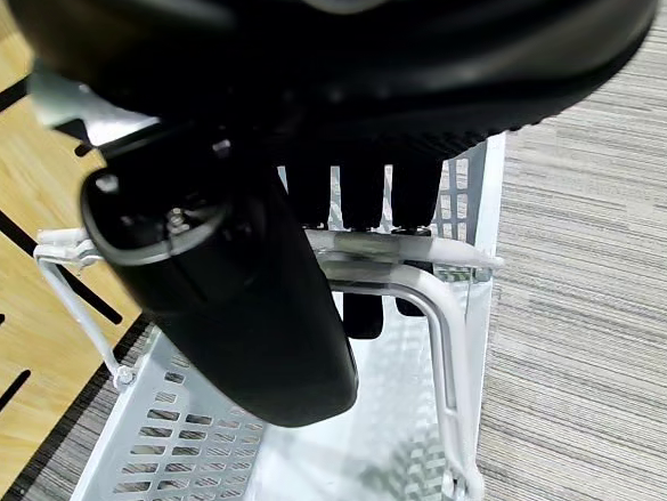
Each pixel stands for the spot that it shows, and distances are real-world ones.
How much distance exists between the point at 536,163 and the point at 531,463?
2.430 feet

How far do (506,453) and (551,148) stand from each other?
815mm

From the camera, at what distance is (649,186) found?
2.740ft

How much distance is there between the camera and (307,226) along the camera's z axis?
121 millimetres

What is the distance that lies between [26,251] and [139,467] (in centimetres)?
32.6

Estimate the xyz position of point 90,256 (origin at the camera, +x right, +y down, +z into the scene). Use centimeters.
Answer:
(-11.8, 0.3, 16.7)

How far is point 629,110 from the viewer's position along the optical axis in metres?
1.037

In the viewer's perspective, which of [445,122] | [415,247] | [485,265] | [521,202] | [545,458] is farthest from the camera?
[521,202]

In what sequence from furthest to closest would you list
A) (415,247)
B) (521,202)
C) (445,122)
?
(521,202) > (415,247) > (445,122)

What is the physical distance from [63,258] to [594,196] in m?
1.014

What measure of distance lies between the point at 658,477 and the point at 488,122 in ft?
2.233

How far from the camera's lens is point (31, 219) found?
0.418 m

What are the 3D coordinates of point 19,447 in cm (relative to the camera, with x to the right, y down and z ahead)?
(-43.3, 27.3, 45.5)

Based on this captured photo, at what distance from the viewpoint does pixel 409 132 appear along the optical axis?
2.50 inches

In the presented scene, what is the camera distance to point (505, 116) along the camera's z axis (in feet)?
0.204

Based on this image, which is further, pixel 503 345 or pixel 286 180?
pixel 503 345

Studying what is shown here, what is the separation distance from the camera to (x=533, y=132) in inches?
39.90

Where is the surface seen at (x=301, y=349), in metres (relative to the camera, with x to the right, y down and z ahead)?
(-0.006, 0.020, 0.067)

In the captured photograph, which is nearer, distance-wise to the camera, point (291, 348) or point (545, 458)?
point (291, 348)

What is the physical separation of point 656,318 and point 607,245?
17.9cm

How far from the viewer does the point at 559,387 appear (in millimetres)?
553

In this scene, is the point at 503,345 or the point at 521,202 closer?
the point at 503,345

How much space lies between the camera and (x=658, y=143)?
0.931 metres
